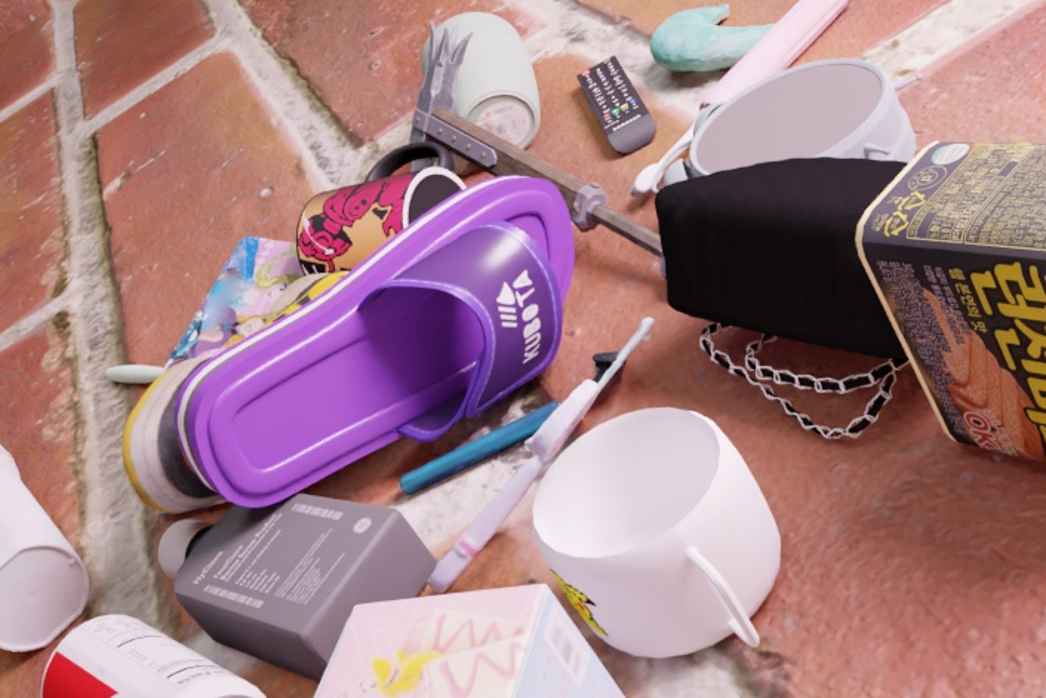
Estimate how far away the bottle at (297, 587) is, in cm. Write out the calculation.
Opposite edges: (158, 560), (436, 560)
True size across the line of sight ≈ 14.9 cm
Size in pixels = 436 - 158 = 278 px
Focal length ≈ 1360 px
Depth = focal length * true size / size in pixels = 1360 * 14.9 / 278 = 72.9 cm
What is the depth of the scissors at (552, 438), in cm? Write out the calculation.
Opposite edges: (643, 318), (431, 592)
True size across the line of sight ≈ 16.4 cm
Size in pixels = sqrt((643 - 431)^2 + (592 - 318)^2) = 346 px
Depth = focal length * true size / size in pixels = 1360 * 16.4 / 346 = 64.5 cm
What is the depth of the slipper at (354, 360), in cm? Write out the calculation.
Opposite edges: (203, 481), (572, 224)
True size across the line of sight ≈ 24.4 cm
Size in pixels = sqrt((572 - 203)^2 + (481 - 224)^2) = 450 px
Depth = focal length * true size / size in pixels = 1360 * 24.4 / 450 = 73.7 cm
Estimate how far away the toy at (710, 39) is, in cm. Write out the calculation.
Opposite edges: (649, 42), (772, 26)
True size across the line of sight ≈ 8.8 cm
Size in pixels = sqrt((772 - 649)^2 + (42 - 26)^2) = 124 px
Depth = focal length * true size / size in pixels = 1360 * 8.8 / 124 = 96.5 cm
